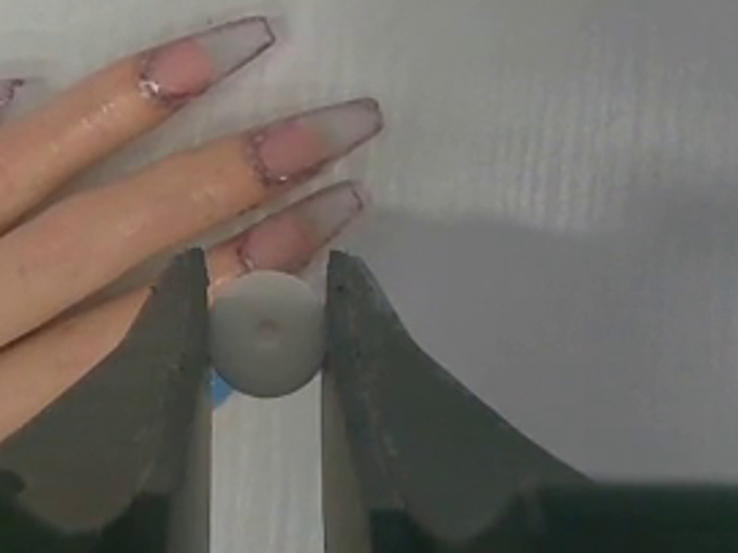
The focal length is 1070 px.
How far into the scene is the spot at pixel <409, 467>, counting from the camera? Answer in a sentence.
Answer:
Its depth is about 8.0 centimetres.
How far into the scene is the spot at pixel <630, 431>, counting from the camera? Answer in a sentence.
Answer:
Its depth is about 17.7 centimetres.
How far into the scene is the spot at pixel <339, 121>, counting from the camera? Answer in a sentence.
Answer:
Its depth is about 18.5 centimetres.
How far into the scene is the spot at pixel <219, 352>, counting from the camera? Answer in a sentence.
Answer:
Its depth is about 12.6 centimetres.
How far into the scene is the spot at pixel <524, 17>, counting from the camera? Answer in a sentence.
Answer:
Its depth is about 17.6 centimetres.
